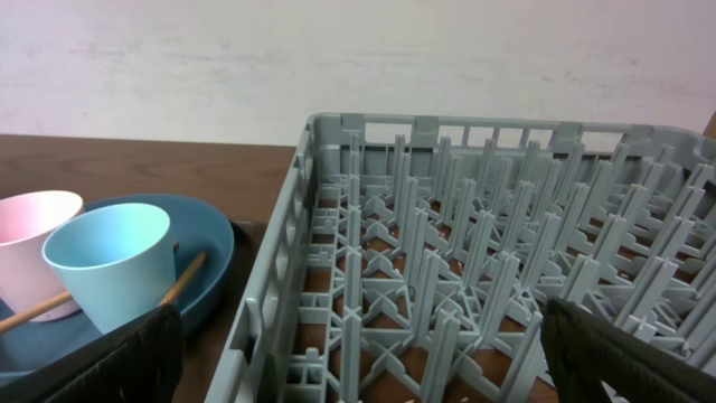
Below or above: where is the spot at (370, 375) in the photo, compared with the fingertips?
below
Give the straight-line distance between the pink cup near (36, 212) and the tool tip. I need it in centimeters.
32.8 cm
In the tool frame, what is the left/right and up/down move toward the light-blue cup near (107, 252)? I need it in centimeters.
left: 19.4 cm, down: 8.3 cm
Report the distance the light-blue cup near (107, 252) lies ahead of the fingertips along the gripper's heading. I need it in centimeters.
16.6 cm
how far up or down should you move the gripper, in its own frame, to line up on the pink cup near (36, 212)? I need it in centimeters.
down: 6.0 cm
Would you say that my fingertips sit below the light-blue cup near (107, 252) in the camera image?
yes
